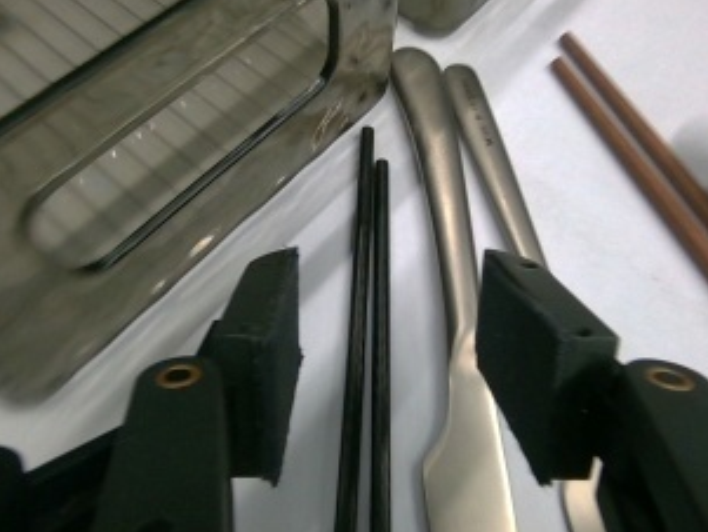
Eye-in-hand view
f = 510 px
From the steel knife at pixel (448, 283), how far is the surface at (335, 429) in centimetres? 5 cm
Guess how far the steel knife at pixel (448, 283) is from the lens. Answer in centimetres. 15 cm
From the camera, how far is the surface at (156, 234) in centimetres? 12 cm
Depth of the surface at (321, 406) from the viewer in centimetres? 14 cm
